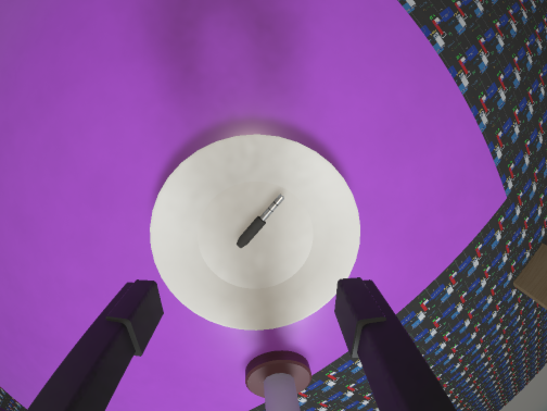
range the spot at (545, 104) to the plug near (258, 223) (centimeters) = 187.2
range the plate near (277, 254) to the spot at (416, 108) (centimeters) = 21.5
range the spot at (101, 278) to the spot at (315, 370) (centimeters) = 30.8
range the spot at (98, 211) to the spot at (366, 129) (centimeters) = 29.0
